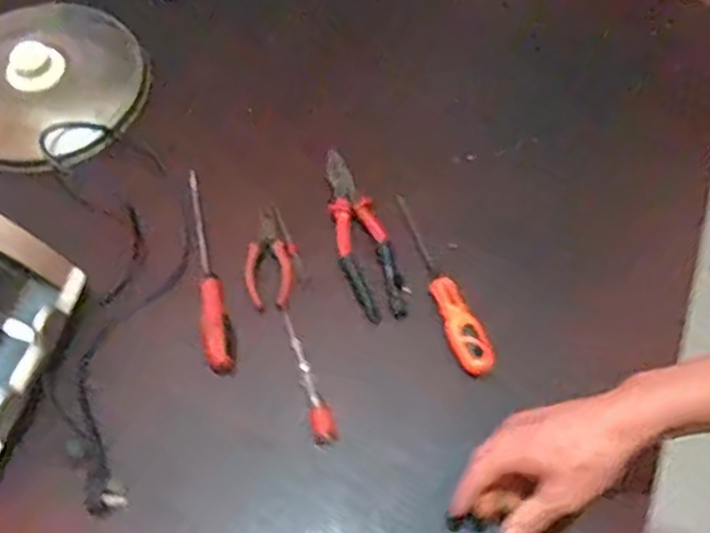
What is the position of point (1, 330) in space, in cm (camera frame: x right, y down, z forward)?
(-34.4, 6.3, 68.1)

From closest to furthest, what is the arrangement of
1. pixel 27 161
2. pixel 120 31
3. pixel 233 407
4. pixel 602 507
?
1. pixel 602 507
2. pixel 233 407
3. pixel 27 161
4. pixel 120 31

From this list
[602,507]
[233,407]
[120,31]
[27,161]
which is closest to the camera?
[602,507]

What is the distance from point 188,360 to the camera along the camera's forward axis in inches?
28.55

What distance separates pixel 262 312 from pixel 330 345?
0.263 ft

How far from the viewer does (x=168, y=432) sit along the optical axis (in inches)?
27.39

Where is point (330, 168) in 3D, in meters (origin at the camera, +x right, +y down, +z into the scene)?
(-0.028, -0.113, 0.821)

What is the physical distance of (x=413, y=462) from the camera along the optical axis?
687 millimetres

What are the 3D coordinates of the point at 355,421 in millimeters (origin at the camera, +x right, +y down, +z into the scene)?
(0, 151, 696)

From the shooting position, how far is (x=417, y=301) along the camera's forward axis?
0.75 m

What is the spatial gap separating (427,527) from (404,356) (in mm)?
164

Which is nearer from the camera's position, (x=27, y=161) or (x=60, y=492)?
(x=60, y=492)

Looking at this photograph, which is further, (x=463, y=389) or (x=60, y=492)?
(x=463, y=389)

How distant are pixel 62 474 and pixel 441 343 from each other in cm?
38.6

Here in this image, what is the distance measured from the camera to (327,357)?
2.376ft

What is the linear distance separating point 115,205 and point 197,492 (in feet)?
1.08

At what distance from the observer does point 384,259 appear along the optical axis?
76.8 centimetres

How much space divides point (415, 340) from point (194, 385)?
0.750 ft

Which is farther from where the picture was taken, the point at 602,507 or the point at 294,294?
the point at 294,294

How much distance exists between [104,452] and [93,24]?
57.8 cm

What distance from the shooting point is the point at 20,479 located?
647mm

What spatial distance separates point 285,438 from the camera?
0.70 metres

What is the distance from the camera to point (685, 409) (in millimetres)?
487
